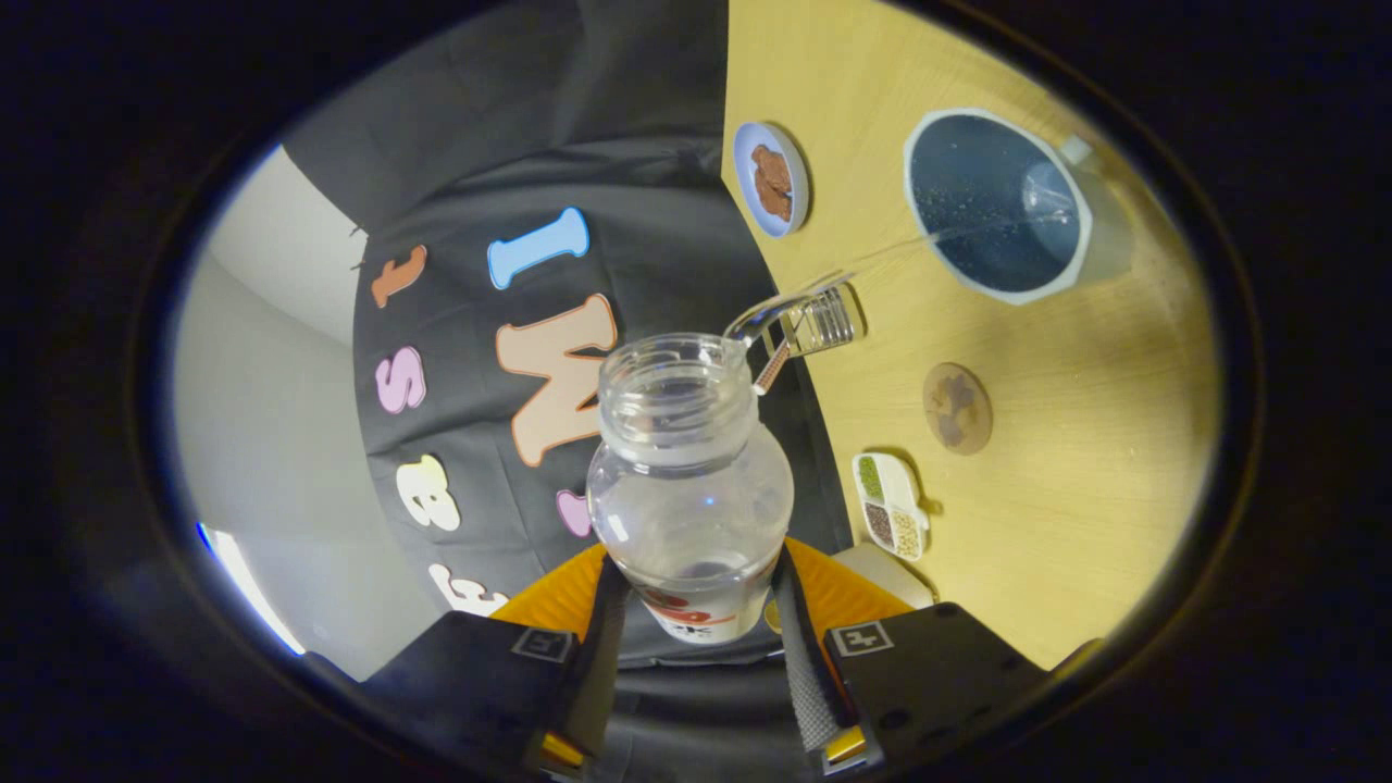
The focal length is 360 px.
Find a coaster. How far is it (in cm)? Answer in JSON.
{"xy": [957, 408], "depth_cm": 24.3}
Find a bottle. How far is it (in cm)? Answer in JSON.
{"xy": [691, 489], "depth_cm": 8.9}
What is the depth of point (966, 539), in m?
0.252
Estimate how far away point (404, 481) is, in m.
0.743
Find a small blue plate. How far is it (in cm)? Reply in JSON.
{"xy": [770, 179], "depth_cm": 39.7}
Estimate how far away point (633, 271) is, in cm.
74.9
